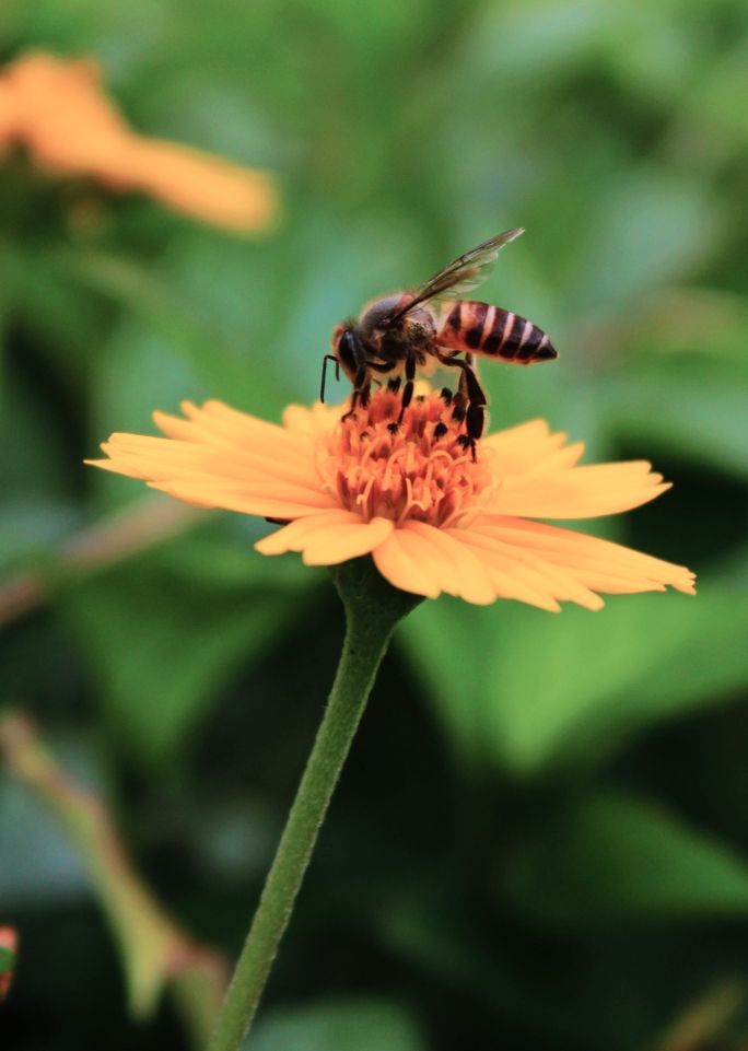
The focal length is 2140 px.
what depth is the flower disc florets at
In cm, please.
11.0 centimeters
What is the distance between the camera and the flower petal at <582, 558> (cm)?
10.2 centimeters
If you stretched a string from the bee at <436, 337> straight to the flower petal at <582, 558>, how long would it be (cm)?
2.4 centimeters
